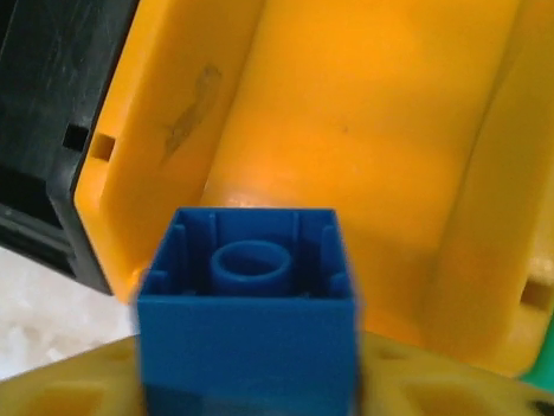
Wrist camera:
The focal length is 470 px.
Sorting the image centre and the black bin seen at (x=26, y=90) by x ascending, which comes first, the centre or the object?

the object

Splitting the image down the middle, would the left piece hold less or more of the black bin seen at (x=26, y=90) than the right piece?

more

